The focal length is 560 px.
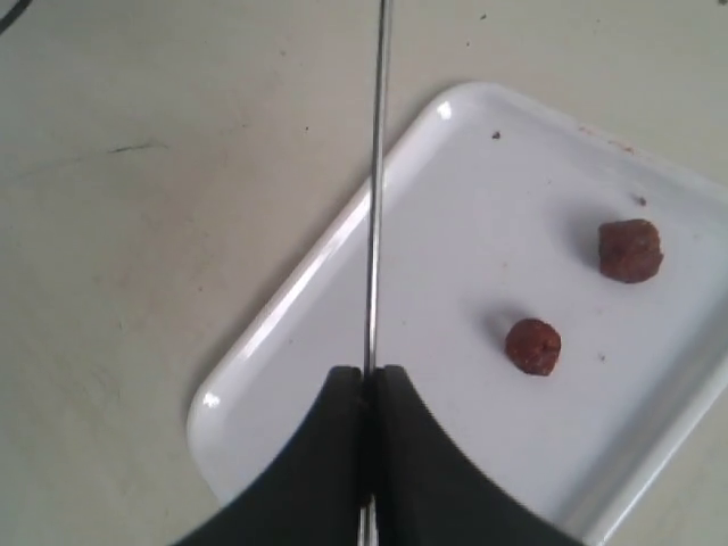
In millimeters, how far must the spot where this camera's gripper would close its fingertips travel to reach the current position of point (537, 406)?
153

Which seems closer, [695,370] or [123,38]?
[695,370]

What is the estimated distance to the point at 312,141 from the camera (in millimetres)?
363

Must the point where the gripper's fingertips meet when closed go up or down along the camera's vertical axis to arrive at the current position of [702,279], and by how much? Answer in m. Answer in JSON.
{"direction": "up", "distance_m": 0.022}

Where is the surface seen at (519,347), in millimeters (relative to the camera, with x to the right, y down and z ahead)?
(68, 42, 243)

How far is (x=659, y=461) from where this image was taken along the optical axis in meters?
0.217

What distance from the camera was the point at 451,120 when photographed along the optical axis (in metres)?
0.320

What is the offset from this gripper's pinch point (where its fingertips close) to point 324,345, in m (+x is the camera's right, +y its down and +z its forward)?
(-0.022, 0.017, 0.183)

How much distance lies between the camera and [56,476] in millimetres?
354

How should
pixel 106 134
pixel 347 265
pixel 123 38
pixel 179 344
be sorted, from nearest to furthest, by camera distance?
pixel 347 265 < pixel 179 344 < pixel 106 134 < pixel 123 38

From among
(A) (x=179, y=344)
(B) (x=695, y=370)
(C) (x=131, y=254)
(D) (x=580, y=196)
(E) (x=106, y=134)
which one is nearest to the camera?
(B) (x=695, y=370)

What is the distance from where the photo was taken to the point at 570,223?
0.892ft

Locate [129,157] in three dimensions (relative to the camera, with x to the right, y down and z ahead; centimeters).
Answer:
(-18.1, -7.3, 43.9)

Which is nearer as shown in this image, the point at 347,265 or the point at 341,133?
the point at 347,265

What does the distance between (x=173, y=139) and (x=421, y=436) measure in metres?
0.386

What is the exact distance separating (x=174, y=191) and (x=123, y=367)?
0.126 meters

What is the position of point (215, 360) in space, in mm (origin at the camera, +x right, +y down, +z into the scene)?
(-87, 65, 333)

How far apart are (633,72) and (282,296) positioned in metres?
0.219

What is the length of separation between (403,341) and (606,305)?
0.097 m

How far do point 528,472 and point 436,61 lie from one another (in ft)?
0.773

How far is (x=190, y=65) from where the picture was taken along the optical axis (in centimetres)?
44.6

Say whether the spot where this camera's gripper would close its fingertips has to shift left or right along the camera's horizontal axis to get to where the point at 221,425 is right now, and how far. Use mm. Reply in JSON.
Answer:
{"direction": "left", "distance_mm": 79}

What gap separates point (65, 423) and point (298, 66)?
0.284 m

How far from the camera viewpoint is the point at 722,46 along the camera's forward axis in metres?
0.275

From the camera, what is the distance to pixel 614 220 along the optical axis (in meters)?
0.264

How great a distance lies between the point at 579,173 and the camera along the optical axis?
279 mm

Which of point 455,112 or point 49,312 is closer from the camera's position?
point 455,112
